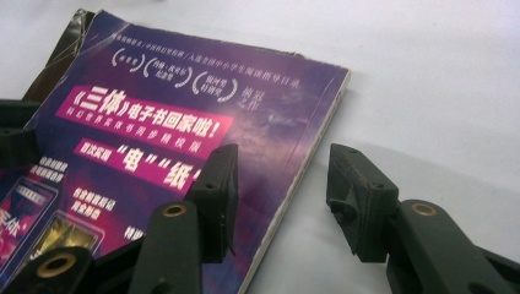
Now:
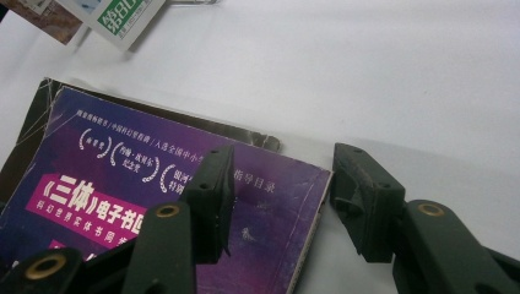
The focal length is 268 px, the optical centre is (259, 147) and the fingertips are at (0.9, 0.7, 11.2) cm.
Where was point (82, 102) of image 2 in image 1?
[117, 26]
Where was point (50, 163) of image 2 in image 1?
[82, 76]
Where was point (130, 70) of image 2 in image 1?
[164, 8]
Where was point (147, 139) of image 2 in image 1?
[181, 53]
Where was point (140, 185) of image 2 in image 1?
[172, 90]
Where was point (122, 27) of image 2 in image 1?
out of view
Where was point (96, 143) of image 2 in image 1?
[129, 60]
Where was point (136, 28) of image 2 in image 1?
out of view
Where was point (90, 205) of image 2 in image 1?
[121, 108]
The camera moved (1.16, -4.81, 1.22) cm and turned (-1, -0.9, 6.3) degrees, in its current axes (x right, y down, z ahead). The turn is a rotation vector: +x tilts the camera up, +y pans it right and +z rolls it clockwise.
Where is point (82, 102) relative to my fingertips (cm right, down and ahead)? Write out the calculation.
Same point in image 1: (117, 26)
Lens distortion: small
With the camera's turn undone = (117, 26) rotated by (1, 0.9, -6.3) degrees = (109, 38)
Parallax in y = 38 - 102 = -64 px
Pixels from centre = 38 - 147 = -109 px
Depth = (focal length * move down - pixels from centre * move ahead) / parallax = (268 * (-4.81) - (-109) * 1.22) / (-64) = (-1289.08 - (-132.98)) / (-64) = -1156.1 / (-64) = 18.1 cm
Right of the camera ~ -12.1 cm
Down from the camera ~ -3.1 cm
From the fingertips = (right, down, depth) - fingertips = (-12.1, -3.1, 18.1) - (0.9, 0.7, 11.2) = (-13.0, -3.8, 6.9) cm
Between the fingers? no
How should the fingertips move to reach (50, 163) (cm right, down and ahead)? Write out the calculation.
Same point in image 1: (82, 76)
Lens distortion: small
With the camera's turn undone = (82, 76) rotated by (1, 0.9, -6.3) degrees = (80, 91)
Parallax in y = 91 - 163 = -72 px
Pixels from centre = 91 - 147 = -56 px
Depth = (focal length * move down - pixels from centre * move ahead) / parallax = (268 * (-4.81) - (-56) * 1.22) / (-72) = (-1289.08 - (-68.32)) / (-72) = -1220.76 / (-72) = 17.0 cm
Right of the camera = (x - centre x) * depth / focal length = (50 - 259) * 17.0 / 268 = -13.3 cm
Down from the camera = (y - centre y) * depth / focal length = (163 - 147) * 17.0 / 268 = 1.0 cm
From the fingertips = (right, down, depth) - fingertips = (-13.3, 1.0, 17.0) - (0.9, 0.7, 11.2) = (-14.2, 0.3, 5.8) cm
Between the fingers? no
